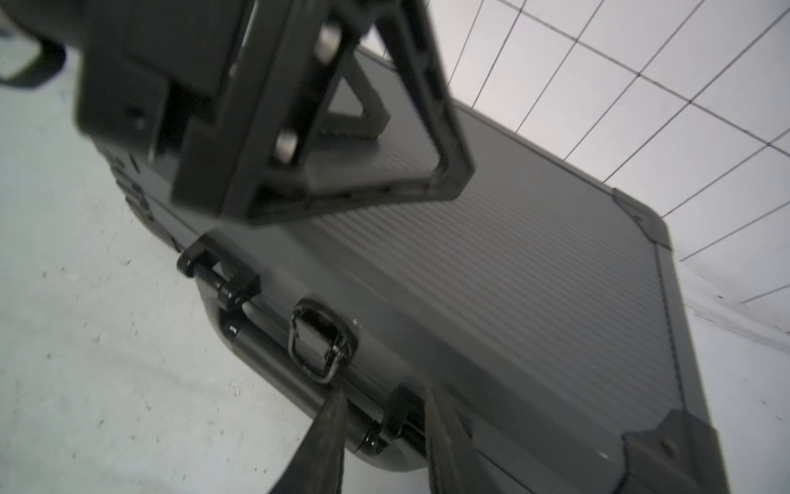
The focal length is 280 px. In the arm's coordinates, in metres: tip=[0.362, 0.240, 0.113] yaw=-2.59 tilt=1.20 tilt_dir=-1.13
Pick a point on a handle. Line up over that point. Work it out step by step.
Handle: pixel (265, 359)
Where the gripper would land: (352, 447)
Error right in the image ≈ -0.057 m
Error up in the image ≈ 0.030 m
Image right, in the arm's axes = (cos(yaw), sin(yaw)) = (cos(-2.59), sin(-2.59)) = (-0.852, -0.524)
Image up, in the arm's axes = (-sin(yaw), cos(yaw)) = (0.524, -0.852)
Move = error right · image right + error up · image up = -0.057 · (-0.852, -0.524) + 0.030 · (0.524, -0.852) = (0.064, 0.004) m
New position = tip + move = (0.362, 0.240) + (0.064, 0.004) = (0.426, 0.244) m
Distance to move = √(0.064² + 0.004²) = 0.064 m
Already lined up (within 0.02 m)? 0.064 ≥ 0.02, so no
